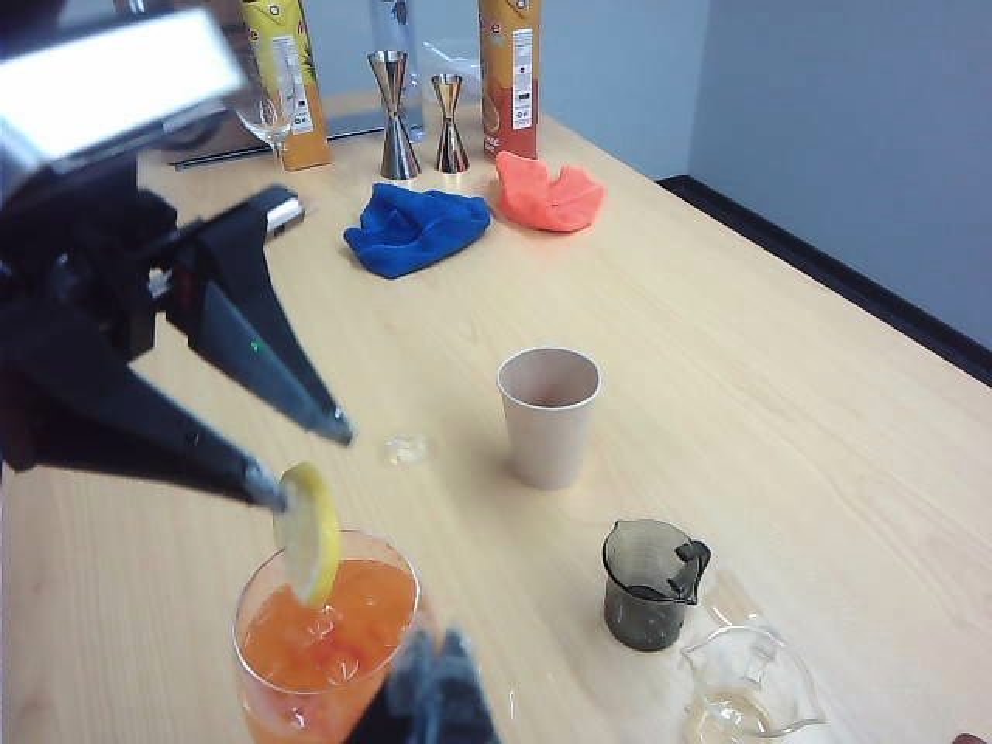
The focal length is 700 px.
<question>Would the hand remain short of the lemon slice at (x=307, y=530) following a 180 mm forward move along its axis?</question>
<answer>No</answer>
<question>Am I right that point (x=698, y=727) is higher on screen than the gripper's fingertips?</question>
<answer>No</answer>
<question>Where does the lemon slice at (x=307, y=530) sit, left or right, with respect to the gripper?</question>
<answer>Left</answer>
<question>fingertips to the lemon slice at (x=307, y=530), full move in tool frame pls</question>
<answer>Left: 64 mm, then down: 99 mm, then forward: 121 mm</answer>
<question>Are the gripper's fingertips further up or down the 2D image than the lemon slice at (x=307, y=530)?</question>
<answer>Down</answer>
